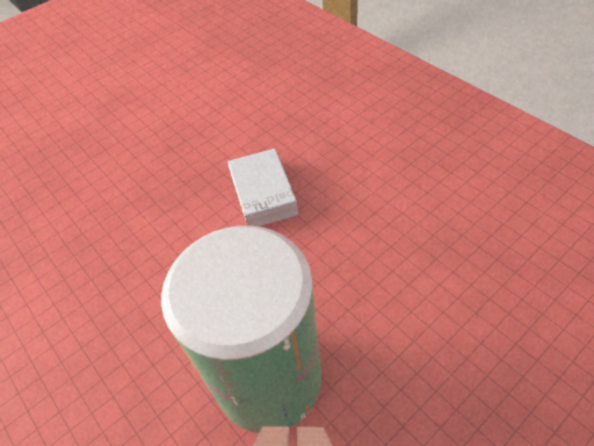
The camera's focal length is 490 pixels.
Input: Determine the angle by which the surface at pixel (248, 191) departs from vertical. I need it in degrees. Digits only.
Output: 90
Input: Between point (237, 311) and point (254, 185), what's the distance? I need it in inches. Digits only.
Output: 7.6
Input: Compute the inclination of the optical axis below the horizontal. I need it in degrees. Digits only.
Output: 52
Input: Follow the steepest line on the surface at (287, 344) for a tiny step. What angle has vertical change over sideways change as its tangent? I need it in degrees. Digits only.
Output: 89
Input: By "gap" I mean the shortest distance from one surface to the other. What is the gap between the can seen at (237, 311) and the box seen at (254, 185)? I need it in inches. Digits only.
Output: 3.4
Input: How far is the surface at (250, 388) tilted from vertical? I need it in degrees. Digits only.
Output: 0
